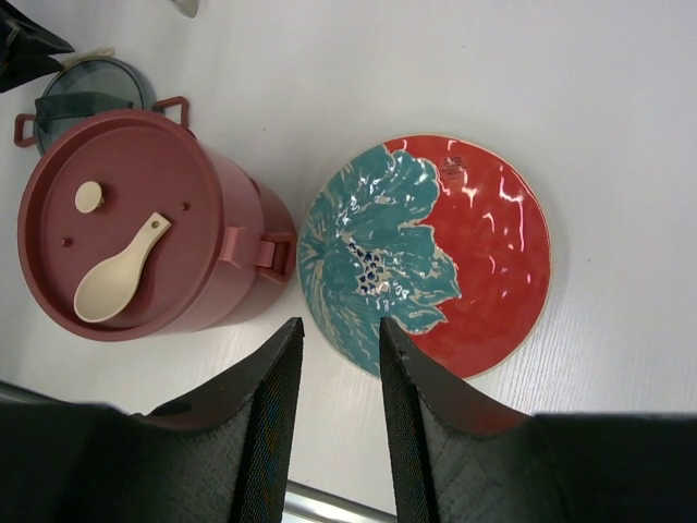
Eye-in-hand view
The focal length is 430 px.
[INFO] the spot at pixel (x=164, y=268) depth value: 26.0 centimeters
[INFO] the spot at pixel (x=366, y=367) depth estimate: 36.3 centimeters
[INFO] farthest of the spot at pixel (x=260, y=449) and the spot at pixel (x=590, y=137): the spot at pixel (x=590, y=137)
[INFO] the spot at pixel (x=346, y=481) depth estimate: 38.3 centimeters
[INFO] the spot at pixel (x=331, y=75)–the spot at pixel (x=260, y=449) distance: 40.5 centimeters
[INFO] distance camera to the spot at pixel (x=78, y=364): 44.9 centimeters
